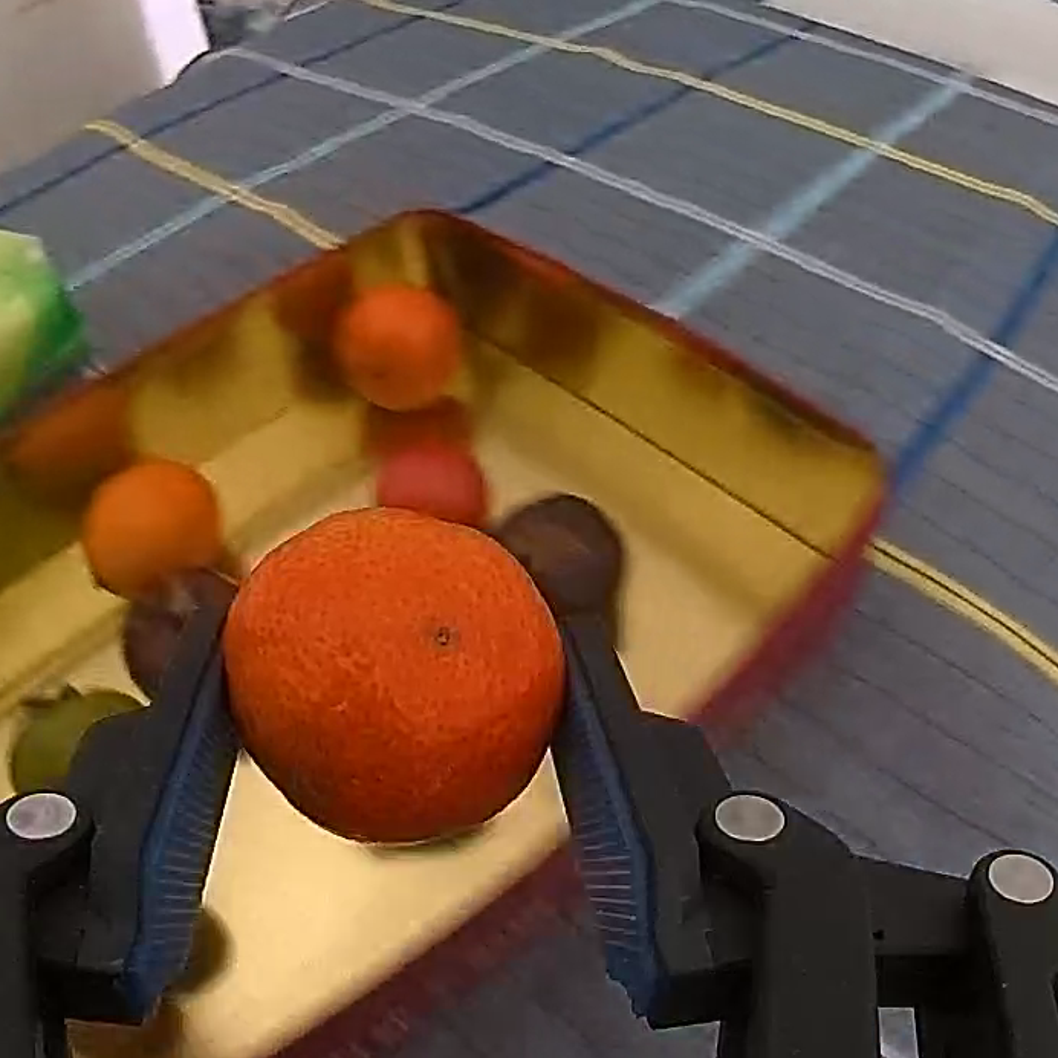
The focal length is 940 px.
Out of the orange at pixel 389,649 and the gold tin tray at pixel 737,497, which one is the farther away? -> The gold tin tray, by depth.
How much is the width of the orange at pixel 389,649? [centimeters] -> Something like 3.7 cm.
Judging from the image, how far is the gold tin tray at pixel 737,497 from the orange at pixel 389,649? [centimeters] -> Approximately 18.3 cm.
